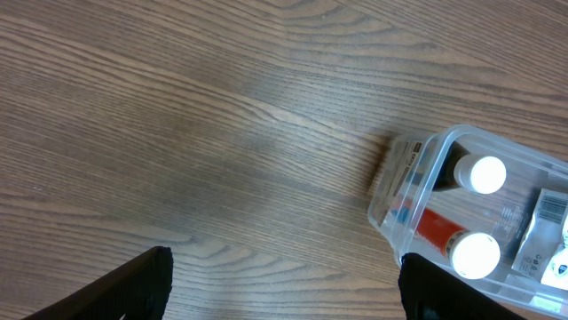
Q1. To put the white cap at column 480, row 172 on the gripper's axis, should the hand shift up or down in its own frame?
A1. The gripper should go down.

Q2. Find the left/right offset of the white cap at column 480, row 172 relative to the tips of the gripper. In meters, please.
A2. Probably 0.148m to the right.

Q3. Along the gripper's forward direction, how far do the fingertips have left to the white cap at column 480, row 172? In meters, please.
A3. Approx. 0.120m.

